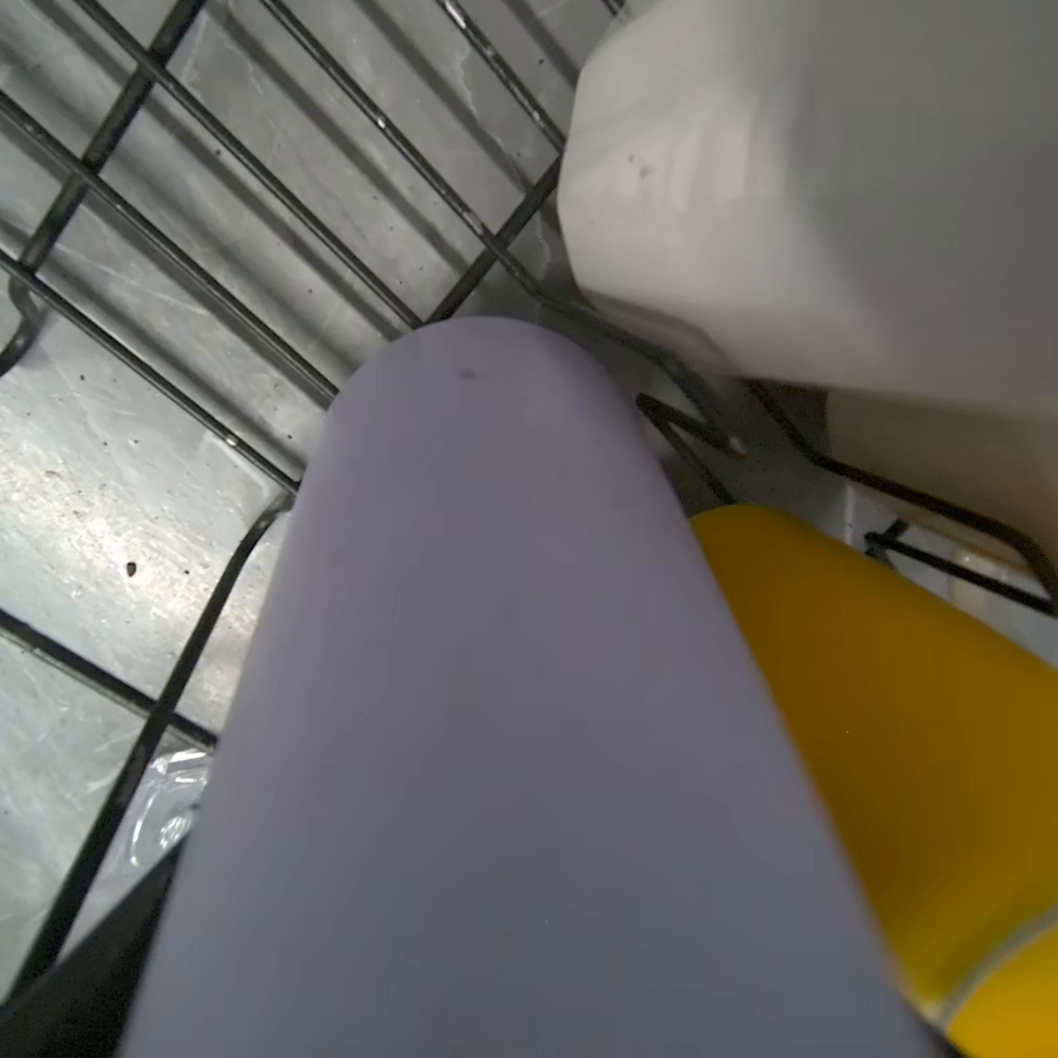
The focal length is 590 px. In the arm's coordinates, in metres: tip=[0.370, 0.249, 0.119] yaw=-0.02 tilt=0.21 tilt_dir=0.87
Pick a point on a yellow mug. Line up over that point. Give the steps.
Yellow mug: at (1032, 831)
Going straight down, the gripper lands at: (407, 574)
Error right in the image ≈ 0.081 m
Error up in the image ≈ 0.010 m (measured parallel to the ground, though from here the point appears below the landing spot)
Image right, in the arm's axes = (cos(yaw), sin(yaw)) = (cos(-0.02), sin(-0.02)) = (1.000, -0.020)
Image up, in the arm's axes = (-sin(yaw), cos(yaw)) = (0.020, 1.000)
Move = error right × image right + error up × image up = 0.081 × (1.000, -0.020) + 0.010 × (0.020, 1.000) = (0.081, 0.008) m
New position = tip + move = (0.370, 0.249) + (0.081, 0.008) = (0.451, 0.257) m
Distance to move = √(0.081² + 0.008²) = 0.081 m
Lined up already (within 0.02 m)? 0.081 ≥ 0.02, so no
